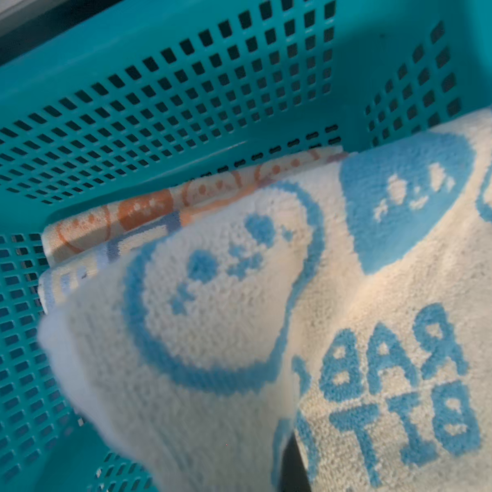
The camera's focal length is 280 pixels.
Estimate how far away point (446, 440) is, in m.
0.09
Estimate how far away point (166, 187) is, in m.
0.23
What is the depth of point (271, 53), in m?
0.15
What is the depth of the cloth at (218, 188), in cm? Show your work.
Physical size ≈ 25.3 cm
Endpoints: (43, 247), (341, 147)
Apparent size = √((341 − 43)² + (247 − 147)²) = 314 px
Distance from the camera = focal length × physical size / apparent size = 280 × 25.3 / 314 = 22.6 cm
